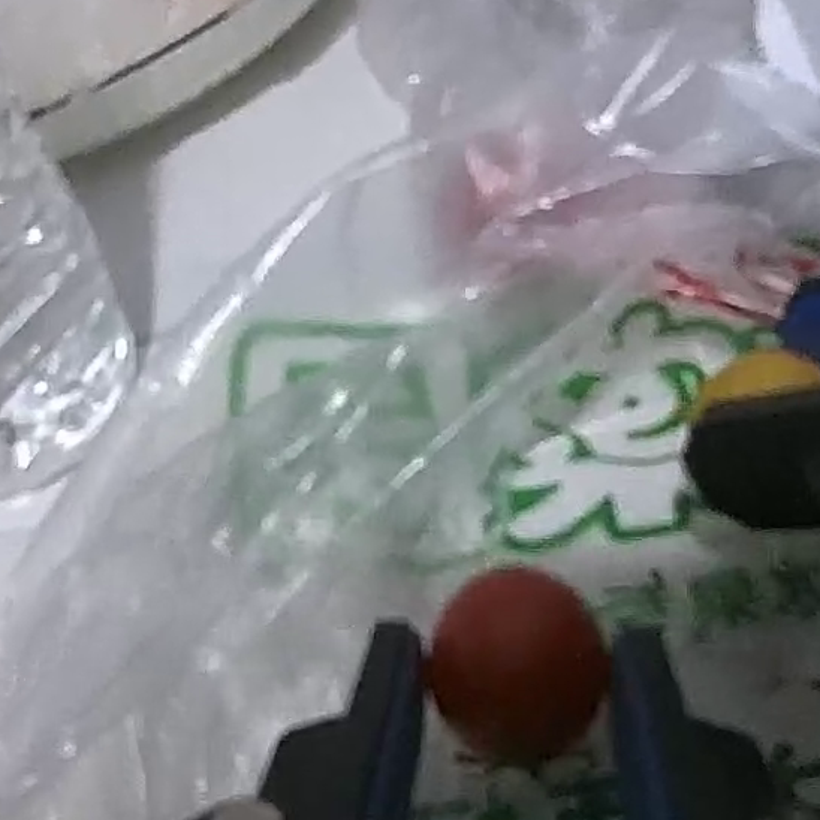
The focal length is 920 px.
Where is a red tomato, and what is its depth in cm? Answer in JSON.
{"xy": [519, 659], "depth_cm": 11.4}
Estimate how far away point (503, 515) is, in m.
0.159
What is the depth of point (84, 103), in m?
0.219
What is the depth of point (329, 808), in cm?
8.3
